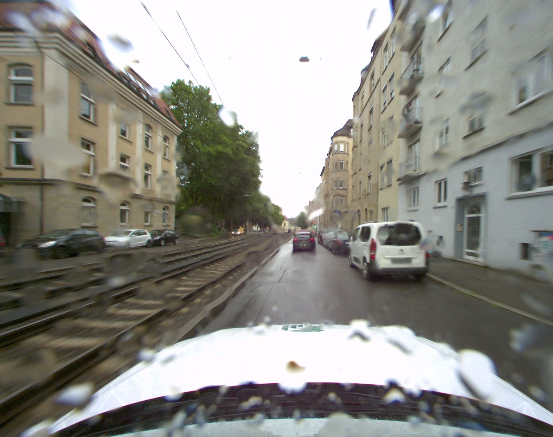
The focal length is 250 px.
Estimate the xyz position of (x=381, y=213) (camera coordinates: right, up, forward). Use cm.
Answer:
(881, 36, 2050)

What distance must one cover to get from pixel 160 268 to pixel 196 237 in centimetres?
2888

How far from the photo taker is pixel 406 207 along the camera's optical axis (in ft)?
50.8

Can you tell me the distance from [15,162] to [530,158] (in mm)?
28354

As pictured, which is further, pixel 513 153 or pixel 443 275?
pixel 513 153

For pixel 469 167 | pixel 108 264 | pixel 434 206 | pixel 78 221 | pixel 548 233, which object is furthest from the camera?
pixel 78 221

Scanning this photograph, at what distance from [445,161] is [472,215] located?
300 cm

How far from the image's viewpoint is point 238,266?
403 inches

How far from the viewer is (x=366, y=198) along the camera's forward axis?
82.3 feet

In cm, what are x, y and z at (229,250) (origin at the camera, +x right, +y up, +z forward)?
(-302, -212, 1705)

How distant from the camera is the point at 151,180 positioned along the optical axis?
29.3 metres

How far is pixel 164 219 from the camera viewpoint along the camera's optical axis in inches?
1293

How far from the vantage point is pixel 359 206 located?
1101 inches

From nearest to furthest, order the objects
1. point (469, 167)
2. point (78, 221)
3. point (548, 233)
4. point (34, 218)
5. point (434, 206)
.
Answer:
1. point (548, 233)
2. point (469, 167)
3. point (434, 206)
4. point (34, 218)
5. point (78, 221)

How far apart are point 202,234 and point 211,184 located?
330 inches

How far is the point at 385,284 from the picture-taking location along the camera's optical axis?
6.87m

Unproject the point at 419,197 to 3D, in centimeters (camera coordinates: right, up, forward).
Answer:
(815, 114, 1371)

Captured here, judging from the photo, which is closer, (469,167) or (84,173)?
(469,167)

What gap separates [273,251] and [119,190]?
16455mm

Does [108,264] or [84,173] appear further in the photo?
[84,173]

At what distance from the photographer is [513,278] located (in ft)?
21.3

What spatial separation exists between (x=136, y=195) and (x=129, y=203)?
1.07m

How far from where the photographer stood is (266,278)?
796cm
